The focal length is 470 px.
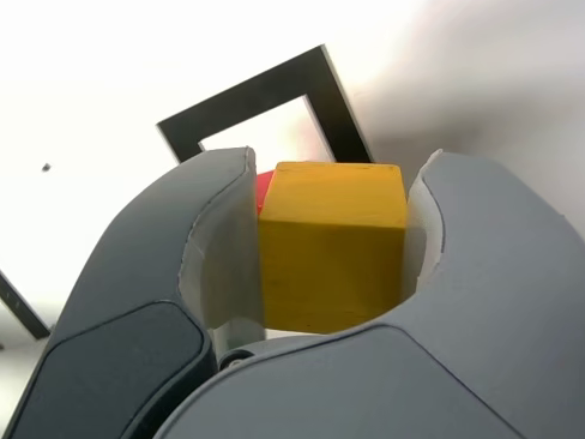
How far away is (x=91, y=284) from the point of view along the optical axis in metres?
0.08

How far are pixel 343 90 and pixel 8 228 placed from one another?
23.4 centimetres

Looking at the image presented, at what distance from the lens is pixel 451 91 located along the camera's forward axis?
0.22 m

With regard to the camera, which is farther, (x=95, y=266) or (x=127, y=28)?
(x=127, y=28)

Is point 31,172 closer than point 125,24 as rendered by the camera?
No

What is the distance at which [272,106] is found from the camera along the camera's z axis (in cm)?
23.1

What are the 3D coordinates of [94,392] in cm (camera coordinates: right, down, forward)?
(-2.7, 2.4, 6.3)

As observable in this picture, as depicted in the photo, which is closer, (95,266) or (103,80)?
(95,266)

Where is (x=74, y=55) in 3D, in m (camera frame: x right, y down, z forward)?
(-0.113, -0.085, 0.230)

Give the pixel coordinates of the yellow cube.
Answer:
(332, 241)

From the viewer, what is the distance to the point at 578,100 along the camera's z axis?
0.699ft

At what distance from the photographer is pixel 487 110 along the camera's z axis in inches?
8.67

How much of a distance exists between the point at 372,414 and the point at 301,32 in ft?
0.62

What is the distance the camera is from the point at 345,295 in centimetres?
12.7

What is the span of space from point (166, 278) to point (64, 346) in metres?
0.02

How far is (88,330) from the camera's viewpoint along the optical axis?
0.07 metres

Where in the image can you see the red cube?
(264, 187)

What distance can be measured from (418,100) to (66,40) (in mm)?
178

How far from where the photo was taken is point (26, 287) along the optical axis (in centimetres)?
32.1
